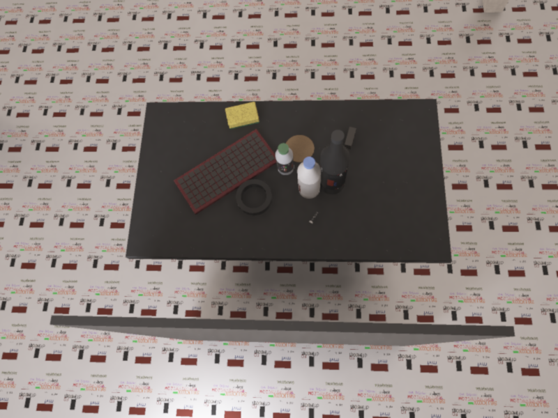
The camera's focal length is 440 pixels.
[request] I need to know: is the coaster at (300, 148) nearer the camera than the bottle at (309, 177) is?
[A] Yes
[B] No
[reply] [B] No
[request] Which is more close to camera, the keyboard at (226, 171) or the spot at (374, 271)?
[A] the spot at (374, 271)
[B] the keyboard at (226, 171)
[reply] [B] the keyboard at (226, 171)
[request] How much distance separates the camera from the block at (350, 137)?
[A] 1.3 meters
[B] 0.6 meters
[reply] [A] 1.3 meters
